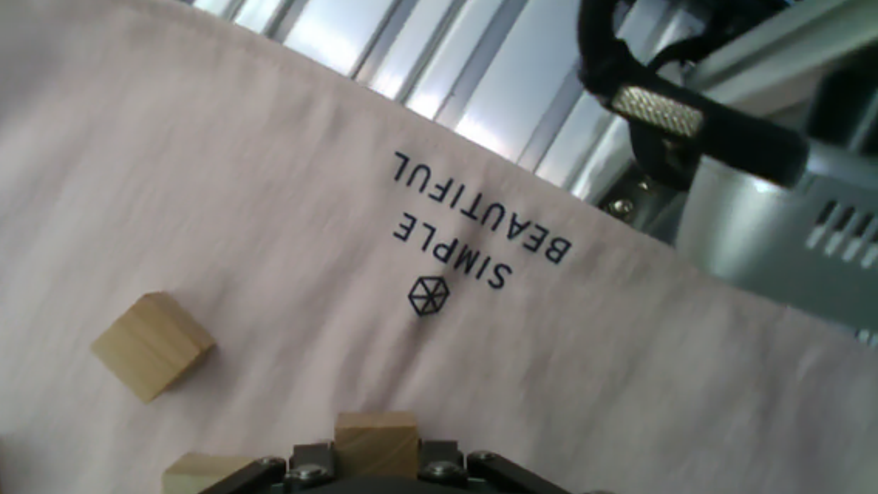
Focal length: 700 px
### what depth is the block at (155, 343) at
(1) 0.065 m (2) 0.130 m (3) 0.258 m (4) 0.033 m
(3)

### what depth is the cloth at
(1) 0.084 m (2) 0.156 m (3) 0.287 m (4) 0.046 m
(3)

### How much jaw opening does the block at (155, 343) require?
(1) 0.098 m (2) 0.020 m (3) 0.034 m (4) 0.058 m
(3)

